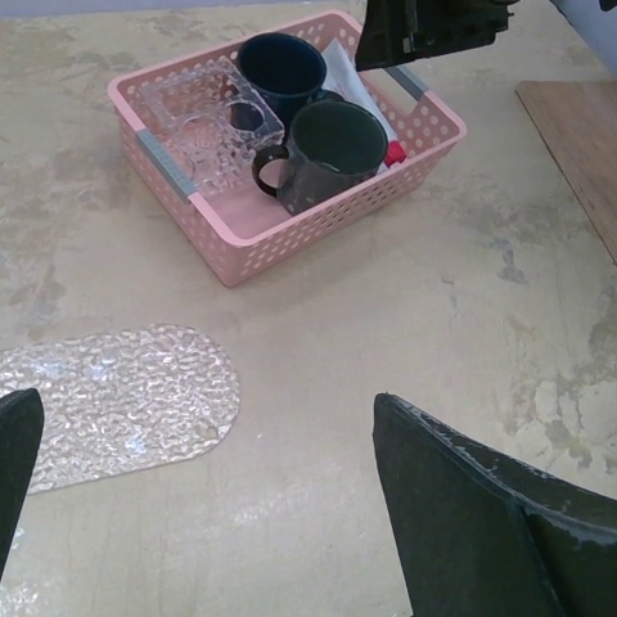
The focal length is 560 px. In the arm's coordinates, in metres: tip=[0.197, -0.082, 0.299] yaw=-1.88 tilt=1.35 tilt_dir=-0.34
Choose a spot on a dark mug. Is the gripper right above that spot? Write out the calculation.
Dark mug: pixel (333, 151)
Spot straight below the gripper: (160, 541)
Gap right in the image ≈ 0.130 m
Gap up in the image ≈ 0.321 m
Image right, in the arm's axes = (cos(yaw), sin(yaw)) = (cos(-1.88), sin(-1.88)) = (-0.304, -0.953)
Image up, in the arm's axes = (-sin(yaw), cos(yaw)) = (0.953, -0.304)
Move = gap right × image right + gap up × image up = 0.130 × (-0.304, -0.953) + 0.321 × (0.953, -0.304) = (0.266, -0.221) m
Goal = tip + move = (0.197, -0.082) + (0.266, -0.221) = (0.463, -0.303) m
Length of the move = √(0.266² + (-0.221)²) = 0.346 m
Lined up (within 0.02 m)? 0.346 ≥ 0.02, so no
